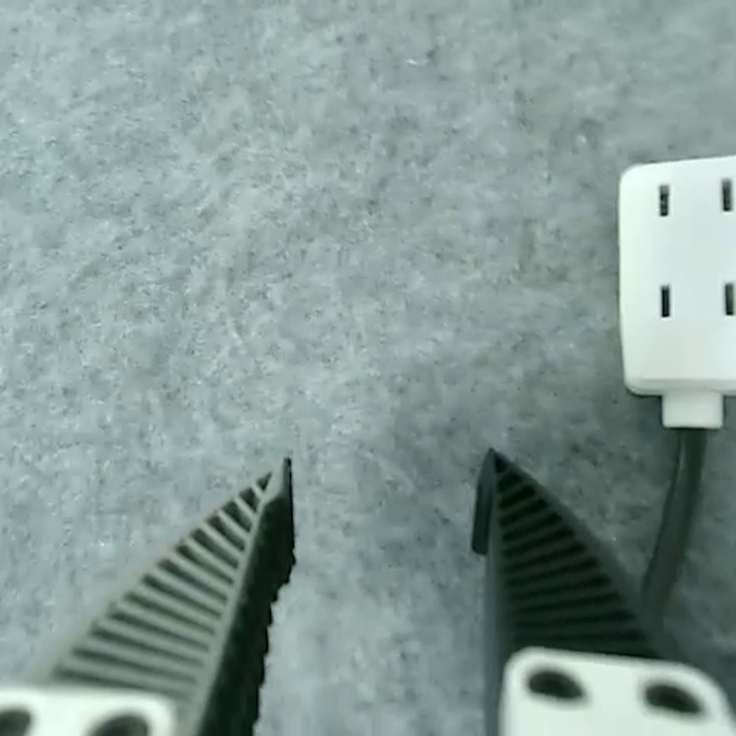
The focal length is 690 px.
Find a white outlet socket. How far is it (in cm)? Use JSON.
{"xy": [695, 275], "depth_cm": 14.3}
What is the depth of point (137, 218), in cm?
21.4
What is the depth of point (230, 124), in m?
0.217
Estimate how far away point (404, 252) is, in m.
0.187
